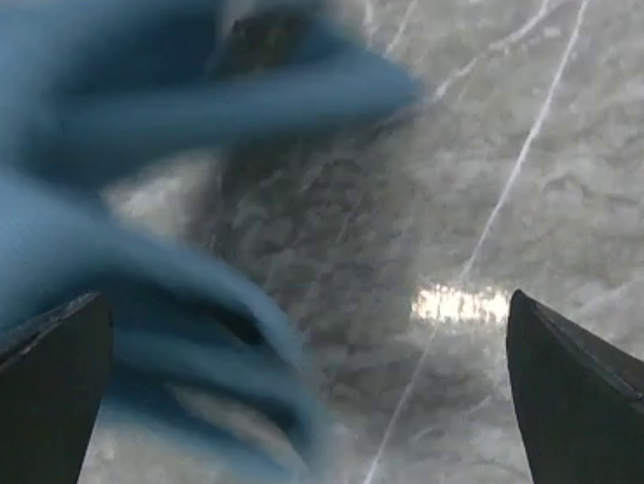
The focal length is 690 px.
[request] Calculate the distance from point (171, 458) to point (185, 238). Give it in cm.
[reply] 13.3
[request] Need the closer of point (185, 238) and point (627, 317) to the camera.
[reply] point (627, 317)
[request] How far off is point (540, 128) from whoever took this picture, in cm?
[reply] 35.2
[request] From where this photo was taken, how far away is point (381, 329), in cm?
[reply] 36.6
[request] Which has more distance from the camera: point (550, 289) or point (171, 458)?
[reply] point (171, 458)
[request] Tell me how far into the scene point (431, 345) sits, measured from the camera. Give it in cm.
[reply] 35.2
